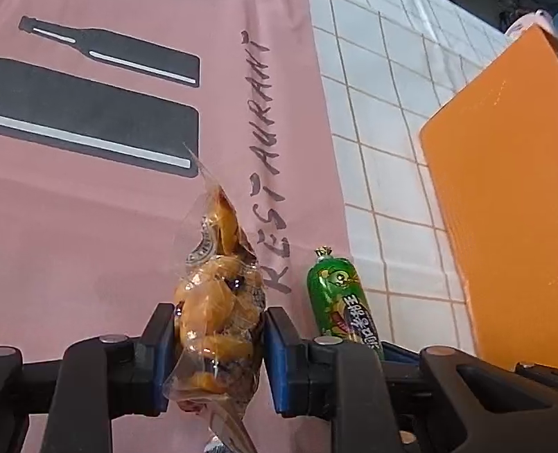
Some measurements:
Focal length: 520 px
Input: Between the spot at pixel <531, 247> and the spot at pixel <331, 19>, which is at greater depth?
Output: The spot at pixel <331, 19>.
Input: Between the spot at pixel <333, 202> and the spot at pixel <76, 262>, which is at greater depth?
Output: The spot at pixel <333, 202>.
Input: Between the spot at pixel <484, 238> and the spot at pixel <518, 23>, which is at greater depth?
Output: The spot at pixel <518, 23>.
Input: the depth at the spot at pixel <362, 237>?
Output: 27.5 centimetres.
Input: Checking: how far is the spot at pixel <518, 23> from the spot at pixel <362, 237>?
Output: 181.2 centimetres.
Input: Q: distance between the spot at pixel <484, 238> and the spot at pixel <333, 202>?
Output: 9.6 centimetres.
